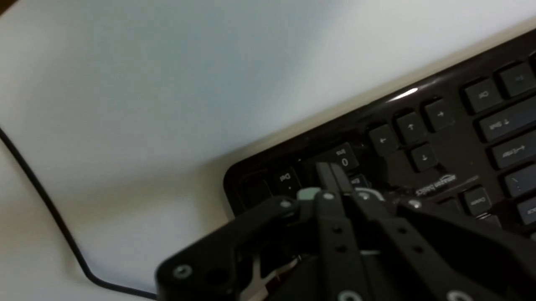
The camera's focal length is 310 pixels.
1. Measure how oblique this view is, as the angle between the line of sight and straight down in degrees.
5
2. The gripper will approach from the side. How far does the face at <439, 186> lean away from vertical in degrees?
84
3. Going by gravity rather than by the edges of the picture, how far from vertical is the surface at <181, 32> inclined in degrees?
90
